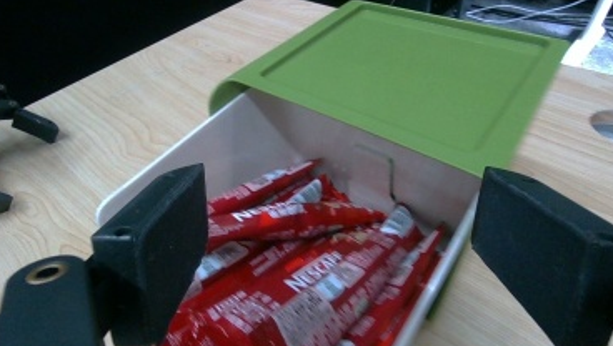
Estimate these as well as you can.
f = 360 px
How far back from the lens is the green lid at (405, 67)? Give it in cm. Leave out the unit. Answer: 19.1
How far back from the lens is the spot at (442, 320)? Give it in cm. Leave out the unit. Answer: 22.2
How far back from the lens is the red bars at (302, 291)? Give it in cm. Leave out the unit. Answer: 13.8
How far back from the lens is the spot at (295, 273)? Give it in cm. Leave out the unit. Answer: 16.5
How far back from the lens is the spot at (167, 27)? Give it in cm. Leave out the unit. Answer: 115.6
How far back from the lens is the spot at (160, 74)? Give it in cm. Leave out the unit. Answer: 46.3
